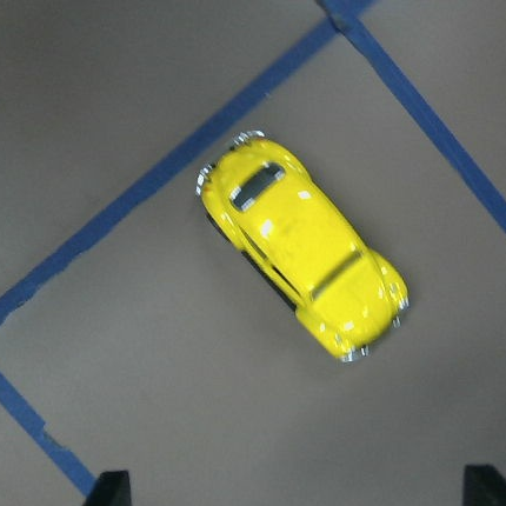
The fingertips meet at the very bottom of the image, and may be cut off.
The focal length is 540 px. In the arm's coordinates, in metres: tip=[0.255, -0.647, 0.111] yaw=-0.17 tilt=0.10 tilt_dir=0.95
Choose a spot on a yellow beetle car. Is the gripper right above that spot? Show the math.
Yellow beetle car: pixel (299, 247)
Where the gripper would land: (270, 402)
Error right in the picture ≈ 0.012 m
Error up in the picture ≈ 0.073 m
Picture right, in the arm's axes = (cos(yaw), sin(yaw)) = (cos(-0.17), sin(-0.17)) = (0.986, -0.169)
Picture up, in the arm's axes = (-sin(yaw), cos(yaw)) = (0.169, 0.986)
Move = error right × picture right + error up × picture up = 0.012 × (0.986, -0.169) + 0.073 × (0.169, 0.986) = (0.024, 0.070) m
New position = tip + move = (0.255, -0.647) + (0.024, 0.070) = (0.279, -0.577) m
Distance to move = √(0.024² + 0.070²) = 0.074 m
Lined up (within 0.02 m)? 0.074 ≥ 0.02, so no
